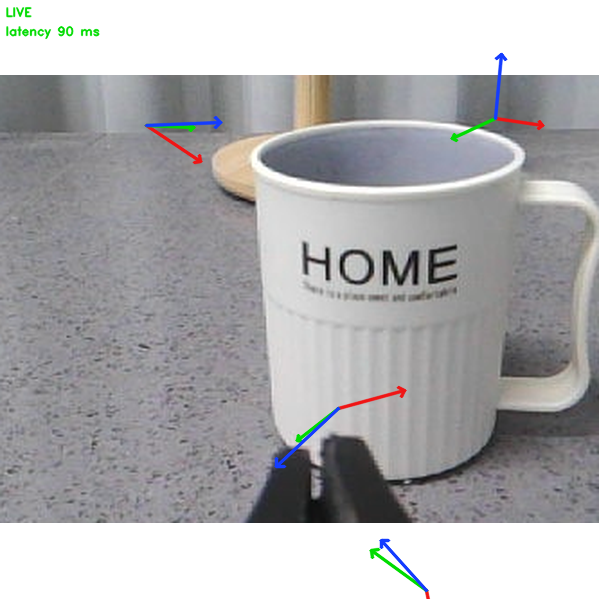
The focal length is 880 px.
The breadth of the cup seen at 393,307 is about 9.9 centimetres.
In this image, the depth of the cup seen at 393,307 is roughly 24.0 centimetres.
